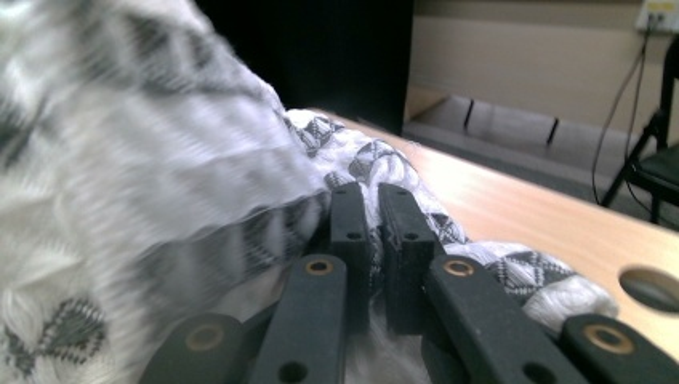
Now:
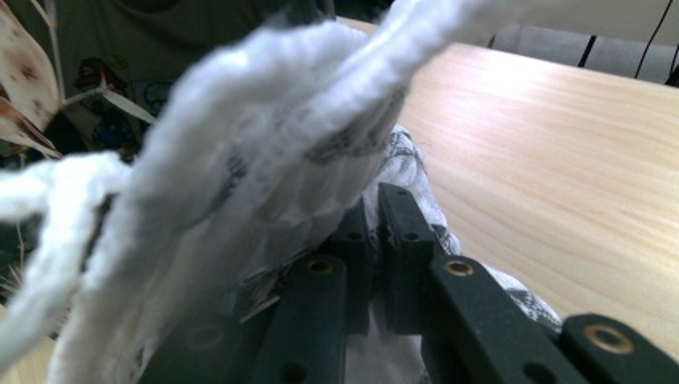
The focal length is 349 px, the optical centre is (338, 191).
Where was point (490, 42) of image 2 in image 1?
[467, 117]
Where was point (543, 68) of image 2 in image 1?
[504, 182]
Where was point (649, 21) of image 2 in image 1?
[602, 110]
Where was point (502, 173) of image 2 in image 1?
hidden
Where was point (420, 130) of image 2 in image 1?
hidden
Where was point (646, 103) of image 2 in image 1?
[588, 224]
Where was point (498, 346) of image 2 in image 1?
on the gripper
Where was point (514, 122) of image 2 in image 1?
[478, 238]
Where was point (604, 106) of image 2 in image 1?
[554, 225]
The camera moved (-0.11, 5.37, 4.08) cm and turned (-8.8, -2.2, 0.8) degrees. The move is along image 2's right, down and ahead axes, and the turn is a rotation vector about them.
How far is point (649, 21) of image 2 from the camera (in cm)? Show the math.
Same point in image 1: (602, 110)
Lens distortion: small
Corrected for the turn = (602, 110) rotated by (8.8, 2.2, -0.8) degrees = (637, 43)
Disparity in y = 43 - 21 = 22 px
Pixels from centre = 43 - 191 = -148 px
Depth = (focal length * move down - pixels from centre * move ahead) / disparity = (349 * 5.37 - (-148) * 4.08) / 22 = (1874.13 - (-603.84)) / 22 = 2477.97 / 22 = 112.6 cm
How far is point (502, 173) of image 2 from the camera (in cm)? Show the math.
Same point in image 1: hidden, so can't triangulate
Estimated depth ≈ 27.0 cm
